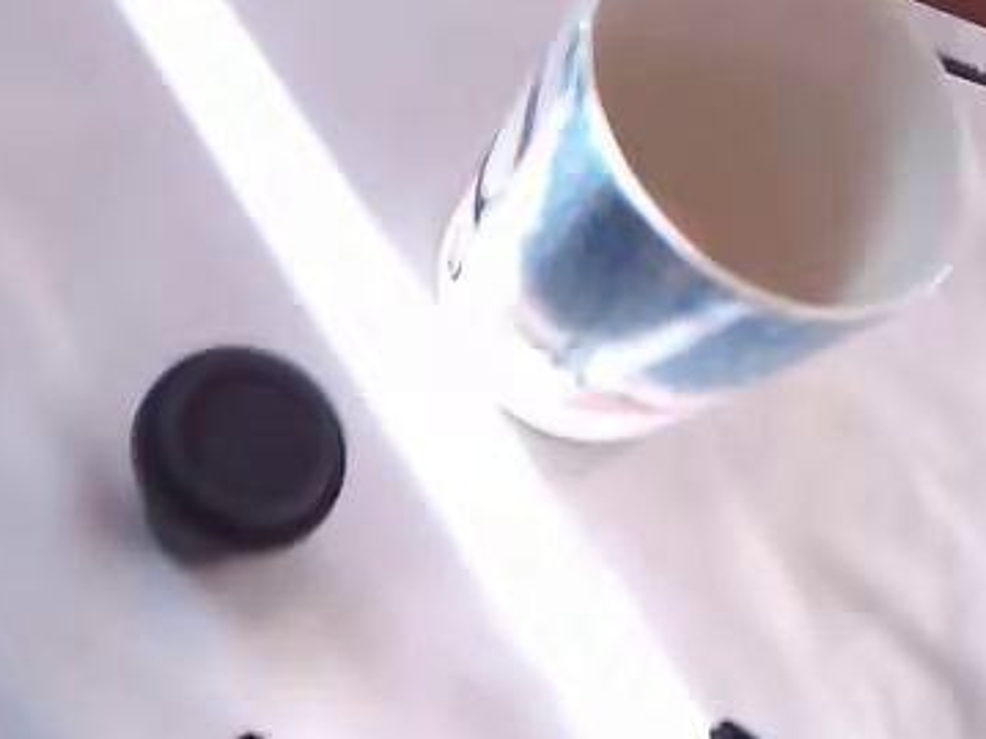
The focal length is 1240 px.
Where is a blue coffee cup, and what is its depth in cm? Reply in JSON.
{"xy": [718, 190], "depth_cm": 27.2}
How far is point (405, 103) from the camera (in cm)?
29.5
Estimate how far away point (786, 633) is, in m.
0.286
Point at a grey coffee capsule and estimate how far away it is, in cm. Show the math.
Pixel: (237, 451)
Endpoints: (213, 350), (263, 553)
Apparent span = sqrt((263 - 213)^2 + (553 - 350)^2) = 209 px
Physical span: about 3.7 cm
Distance = focal length * physical span / apparent span = 1240 * 3.7 / 209 = 22.0 cm
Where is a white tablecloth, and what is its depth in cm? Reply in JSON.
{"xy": [979, 594], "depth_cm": 30.7}
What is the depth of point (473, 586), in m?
0.262
